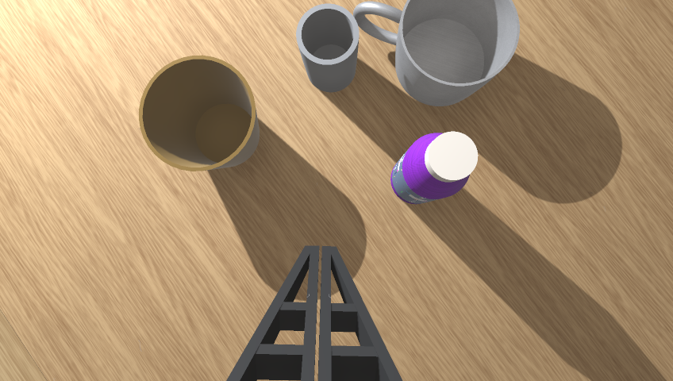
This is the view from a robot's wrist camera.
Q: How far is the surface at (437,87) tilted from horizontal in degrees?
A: 89
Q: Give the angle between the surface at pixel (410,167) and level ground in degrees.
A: 70
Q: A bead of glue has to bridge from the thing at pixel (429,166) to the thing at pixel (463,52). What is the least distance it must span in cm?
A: 4.4
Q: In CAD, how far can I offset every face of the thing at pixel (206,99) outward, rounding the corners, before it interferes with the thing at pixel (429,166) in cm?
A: 11.7
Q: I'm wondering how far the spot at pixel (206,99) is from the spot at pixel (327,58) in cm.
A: 11.9
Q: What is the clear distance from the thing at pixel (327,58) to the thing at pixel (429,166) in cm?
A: 8.6
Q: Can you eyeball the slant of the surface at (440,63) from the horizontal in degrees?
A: 0
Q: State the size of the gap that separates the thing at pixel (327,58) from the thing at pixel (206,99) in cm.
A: 4.9
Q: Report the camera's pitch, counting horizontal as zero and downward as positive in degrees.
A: 86
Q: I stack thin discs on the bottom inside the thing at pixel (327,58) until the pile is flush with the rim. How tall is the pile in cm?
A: 6.8
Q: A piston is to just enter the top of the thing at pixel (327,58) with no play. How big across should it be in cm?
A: 4.2
